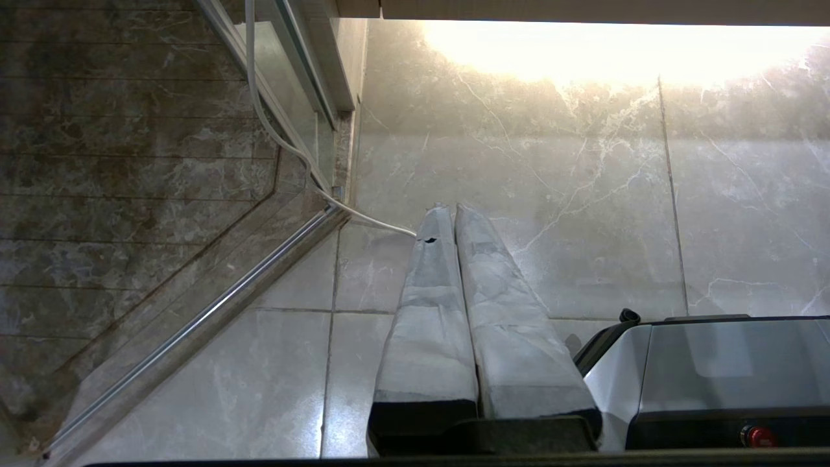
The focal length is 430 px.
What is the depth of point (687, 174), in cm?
72.4
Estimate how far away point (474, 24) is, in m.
0.80
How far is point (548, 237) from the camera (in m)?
0.70
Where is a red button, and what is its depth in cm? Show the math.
Pixel: (749, 436)
Endpoints: (740, 436), (774, 436)
Apparent size = 774 − 740 = 34 px
Actual size ≈ 3.1 cm
Depth = focal length × actual size ÷ apparent size = 430 × 3.1 ÷ 34 = 39.2 cm
